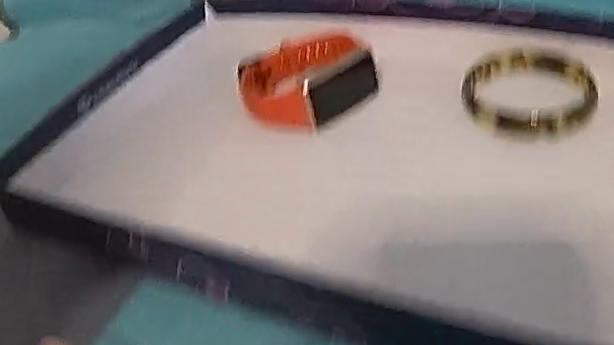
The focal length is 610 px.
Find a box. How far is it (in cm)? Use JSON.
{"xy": [562, 267], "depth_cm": 18.9}
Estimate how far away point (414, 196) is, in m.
0.23
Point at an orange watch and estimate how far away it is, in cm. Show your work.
Location: (301, 86)
Opposite edges: (249, 111), (370, 52)
Apparent span = sqrt((370 - 249)^2 + (111 - 52)^2) = 135 px
Actual span ≈ 6.2 cm
Depth = focal length * actual span / apparent span = 610 * 6.2 / 135 = 28.0 cm
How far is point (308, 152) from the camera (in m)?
0.26
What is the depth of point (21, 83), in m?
0.43
